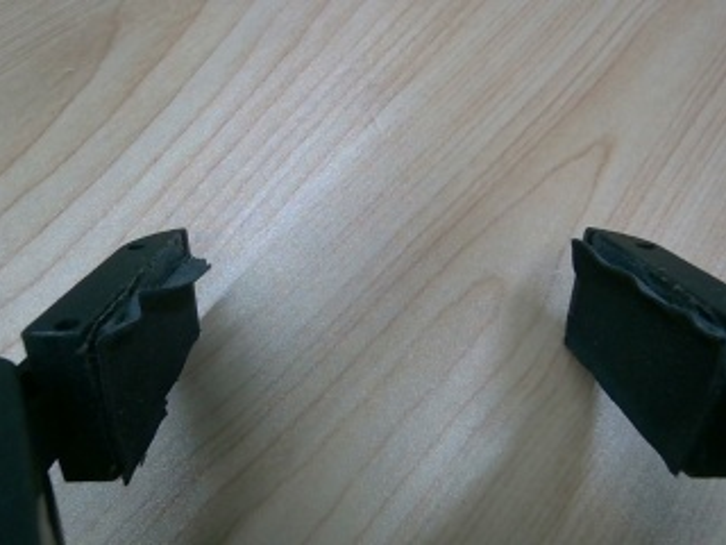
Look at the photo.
The range from the camera to the point at [380, 321] is 4.0 inches.
The straight-line distance between the point at [89, 169] and the point at [409, 289] is 3.2 inches.
The distance between the lens and the point at [89, 169] is 4.6 inches.
The camera sees the point at [459, 518] at a depth of 3.4 inches.
The depth of the point at [495, 337] is 4.0 inches.
The distance from the point at [7, 116] to the point at [459, 518] is 5.6 inches.
The distance from the camera to the point at [7, 116] is 4.8 inches.
